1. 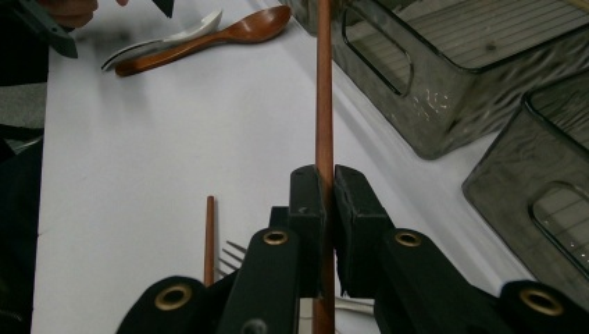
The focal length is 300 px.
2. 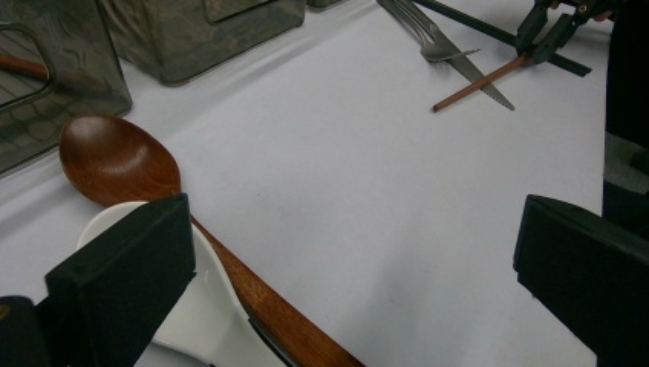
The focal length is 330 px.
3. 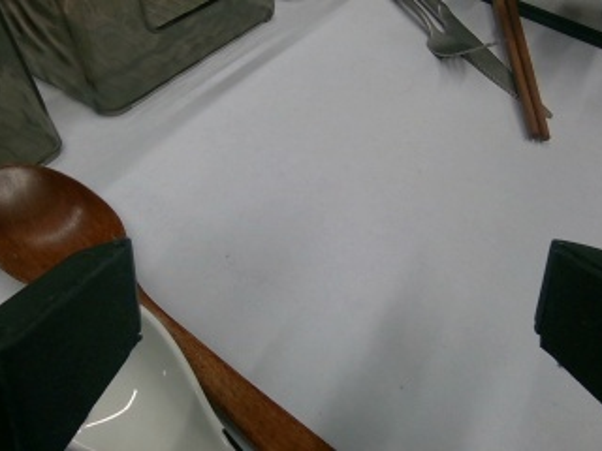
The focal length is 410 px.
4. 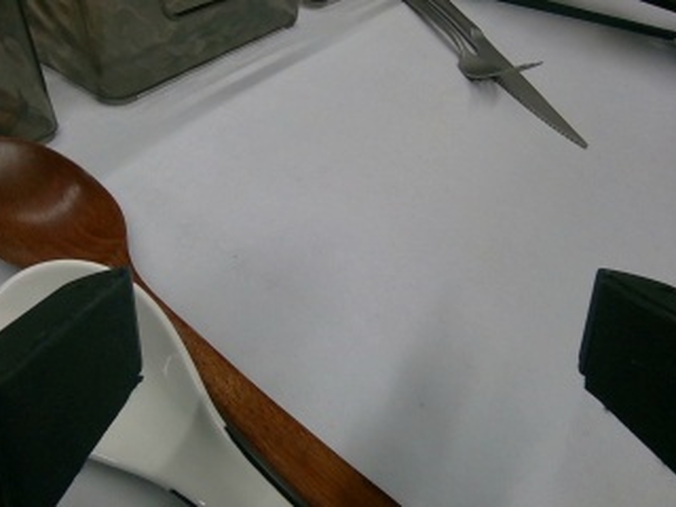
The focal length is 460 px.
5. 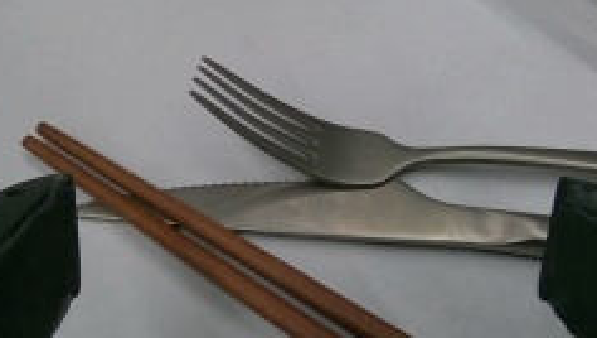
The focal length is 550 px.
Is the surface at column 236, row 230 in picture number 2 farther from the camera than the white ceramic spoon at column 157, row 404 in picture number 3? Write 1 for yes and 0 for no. 1
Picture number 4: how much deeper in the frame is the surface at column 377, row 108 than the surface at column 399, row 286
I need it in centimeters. 7.6
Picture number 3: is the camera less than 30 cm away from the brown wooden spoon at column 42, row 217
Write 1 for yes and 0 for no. 1
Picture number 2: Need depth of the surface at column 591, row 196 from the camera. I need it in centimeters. 20.8
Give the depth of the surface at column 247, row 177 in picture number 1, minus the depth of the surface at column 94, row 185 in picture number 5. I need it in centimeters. 5.9
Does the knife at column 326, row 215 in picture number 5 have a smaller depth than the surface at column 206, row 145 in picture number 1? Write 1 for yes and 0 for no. 1
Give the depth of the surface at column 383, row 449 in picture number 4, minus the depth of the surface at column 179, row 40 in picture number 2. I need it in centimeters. -6.7
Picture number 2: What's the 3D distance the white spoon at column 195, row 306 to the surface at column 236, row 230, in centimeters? 4.2
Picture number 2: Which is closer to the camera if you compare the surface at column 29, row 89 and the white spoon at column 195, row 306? white spoon at column 195, row 306
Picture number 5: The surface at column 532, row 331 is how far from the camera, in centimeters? 13.4
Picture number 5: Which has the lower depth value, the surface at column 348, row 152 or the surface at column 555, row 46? surface at column 348, row 152
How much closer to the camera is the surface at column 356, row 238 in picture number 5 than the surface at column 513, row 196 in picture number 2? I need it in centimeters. 5.0
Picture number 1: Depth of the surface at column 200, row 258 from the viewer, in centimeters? 18.5
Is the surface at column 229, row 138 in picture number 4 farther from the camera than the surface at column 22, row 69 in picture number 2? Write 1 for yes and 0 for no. 1
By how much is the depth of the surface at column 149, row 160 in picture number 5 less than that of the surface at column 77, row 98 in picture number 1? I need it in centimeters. 12.4
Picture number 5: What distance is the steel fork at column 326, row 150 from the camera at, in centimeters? 16.3
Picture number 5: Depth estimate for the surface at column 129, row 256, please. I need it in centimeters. 14.6
